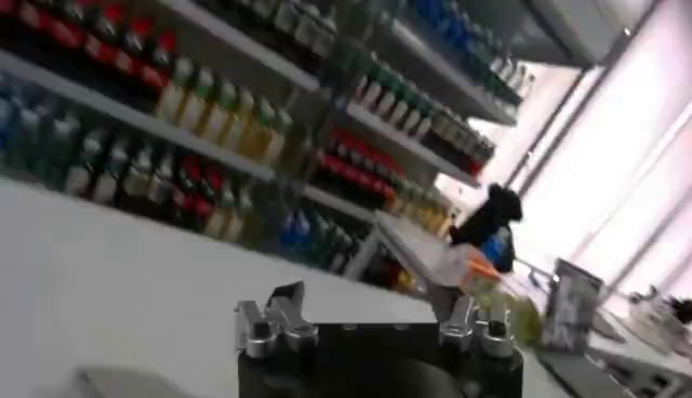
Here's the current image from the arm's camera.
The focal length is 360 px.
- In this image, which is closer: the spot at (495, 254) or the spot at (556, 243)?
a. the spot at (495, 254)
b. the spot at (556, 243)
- a. the spot at (495, 254)
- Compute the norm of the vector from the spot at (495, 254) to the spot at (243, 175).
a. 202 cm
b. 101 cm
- b. 101 cm
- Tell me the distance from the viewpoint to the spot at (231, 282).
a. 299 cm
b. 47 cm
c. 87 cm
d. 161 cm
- b. 47 cm
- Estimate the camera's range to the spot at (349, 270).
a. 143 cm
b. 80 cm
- a. 143 cm
